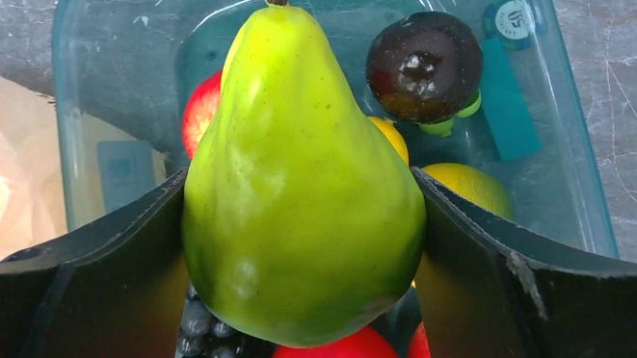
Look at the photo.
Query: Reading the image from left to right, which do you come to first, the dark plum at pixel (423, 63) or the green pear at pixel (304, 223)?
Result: the green pear
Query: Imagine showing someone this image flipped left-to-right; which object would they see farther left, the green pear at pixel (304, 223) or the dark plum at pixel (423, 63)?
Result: the dark plum
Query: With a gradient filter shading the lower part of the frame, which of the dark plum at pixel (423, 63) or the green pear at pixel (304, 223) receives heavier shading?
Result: the green pear
